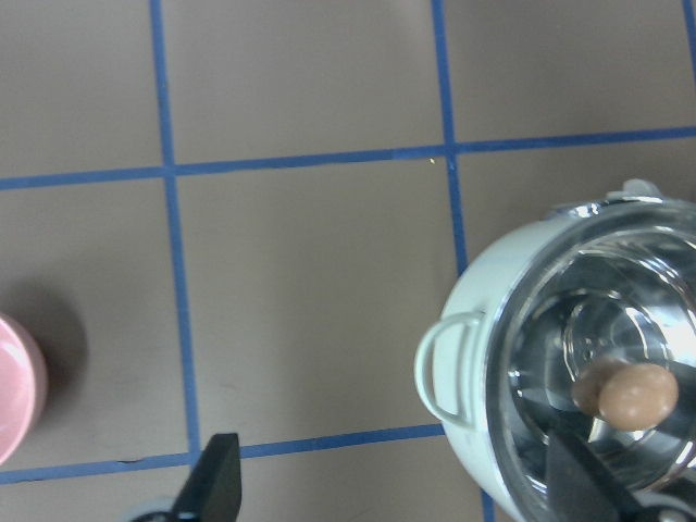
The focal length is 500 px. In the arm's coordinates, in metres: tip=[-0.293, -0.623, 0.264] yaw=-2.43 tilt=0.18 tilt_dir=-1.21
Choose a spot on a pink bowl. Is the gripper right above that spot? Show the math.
Pink bowl: at (23, 367)
Going straight down, the gripper lands at: (346, 351)
Gap right in the picture: about -0.259 m
Gap up in the picture: about -0.008 m
Picture right, in the arm's axes = (cos(yaw), sin(yaw)) = (cos(-2.43), sin(-2.43)) = (-0.757, -0.653)
Picture up, in the arm's axes = (-sin(yaw), cos(yaw)) = (0.653, -0.757)
Move = gap right * picture right + gap up * picture up = -0.259 * (-0.757, -0.653) + (-0.008) * (0.653, -0.757) = (0.191, 0.175) m
New position = tip + move = (-0.293, -0.623) + (0.191, 0.175) = (-0.102, -0.448) m
Length of the move = sqrt(0.191^2 + 0.175^2) = 0.259 m
Lined up (within 0.02 m)? 0.259 >= 0.02, so no
